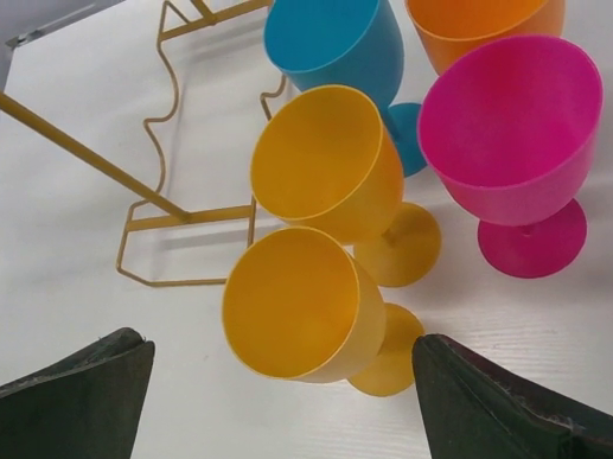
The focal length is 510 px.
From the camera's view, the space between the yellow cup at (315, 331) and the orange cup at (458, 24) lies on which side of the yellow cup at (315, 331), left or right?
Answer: right
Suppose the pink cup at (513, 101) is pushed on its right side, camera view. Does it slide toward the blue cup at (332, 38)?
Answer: yes
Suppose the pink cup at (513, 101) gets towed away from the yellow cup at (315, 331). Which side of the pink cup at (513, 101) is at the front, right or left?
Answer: right
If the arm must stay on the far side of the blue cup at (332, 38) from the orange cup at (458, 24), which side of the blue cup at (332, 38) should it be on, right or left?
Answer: left
